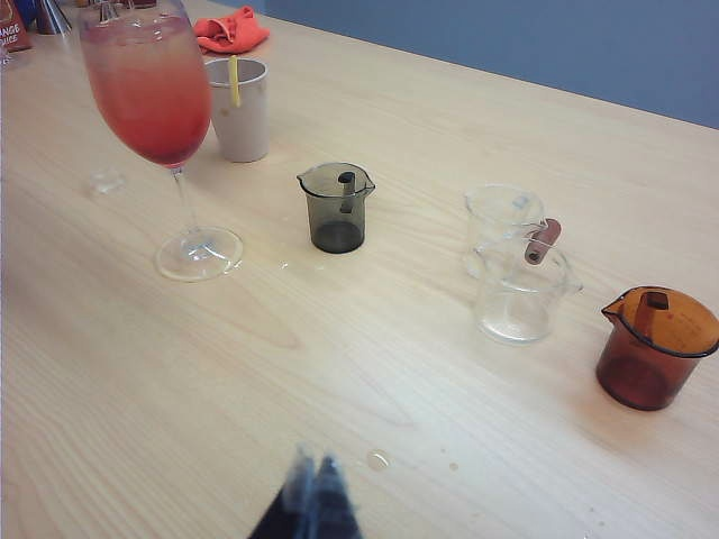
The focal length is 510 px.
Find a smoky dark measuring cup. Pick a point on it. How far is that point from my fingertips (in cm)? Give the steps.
Where the fingertips would meet: pixel (318, 466), depth ≈ 9.6 cm
Smoky dark measuring cup: pixel (335, 188), depth ≈ 45.3 cm
Ahead = object depth - fingertip depth = 45.3 - 9.6 = 35.7 cm
Right of the fingertips ≈ -1.8 cm
Down from the fingertips ≈ -10.8 cm
Straight-line distance = √(ahead² + right² + down²) = √(35.7² + (-1.8)² + (-10.8)²) = 37.3 cm
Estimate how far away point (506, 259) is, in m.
0.446
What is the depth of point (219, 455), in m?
0.312
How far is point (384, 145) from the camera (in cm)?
61.2
